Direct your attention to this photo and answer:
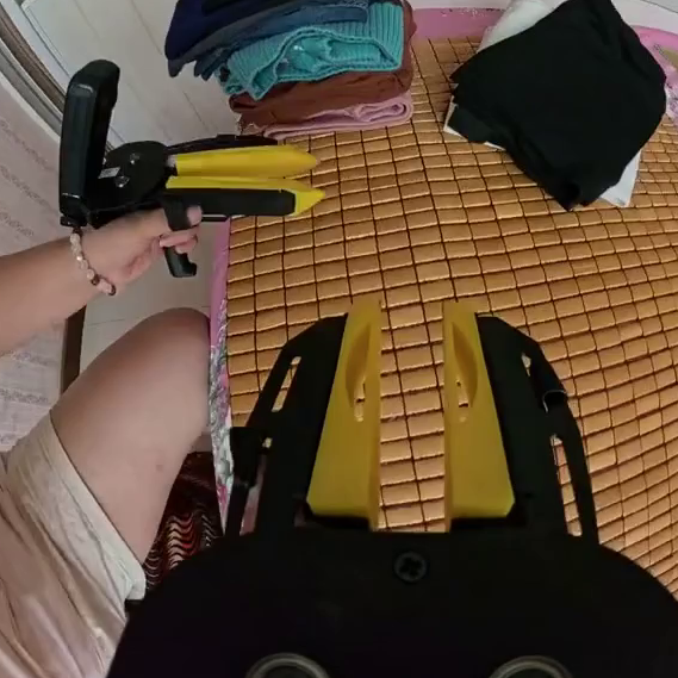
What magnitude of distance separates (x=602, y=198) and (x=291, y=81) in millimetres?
438

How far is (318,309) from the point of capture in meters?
0.370

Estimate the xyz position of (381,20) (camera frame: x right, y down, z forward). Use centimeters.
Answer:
(2.8, -35.9, 27.3)

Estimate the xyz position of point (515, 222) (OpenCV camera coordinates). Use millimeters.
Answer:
(206, -139, 344)

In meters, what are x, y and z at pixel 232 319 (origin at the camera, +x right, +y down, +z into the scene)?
(-0.125, -0.021, 0.389)

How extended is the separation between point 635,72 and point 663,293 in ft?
1.011

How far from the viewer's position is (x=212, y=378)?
0.395 meters

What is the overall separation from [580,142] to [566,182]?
5.1 cm

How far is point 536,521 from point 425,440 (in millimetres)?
281

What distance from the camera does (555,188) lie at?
1.013ft

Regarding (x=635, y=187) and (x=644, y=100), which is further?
(x=635, y=187)

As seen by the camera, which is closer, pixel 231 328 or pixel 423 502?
pixel 423 502

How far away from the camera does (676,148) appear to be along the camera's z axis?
310mm

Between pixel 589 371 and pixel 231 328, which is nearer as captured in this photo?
pixel 589 371

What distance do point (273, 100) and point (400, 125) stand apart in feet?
0.582

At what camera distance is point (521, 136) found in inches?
11.25

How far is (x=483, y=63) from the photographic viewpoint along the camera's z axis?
297 mm

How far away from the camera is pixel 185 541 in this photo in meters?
0.433

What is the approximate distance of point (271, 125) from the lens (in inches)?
16.44

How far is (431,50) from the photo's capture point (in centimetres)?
42.9

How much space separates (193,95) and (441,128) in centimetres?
92.0
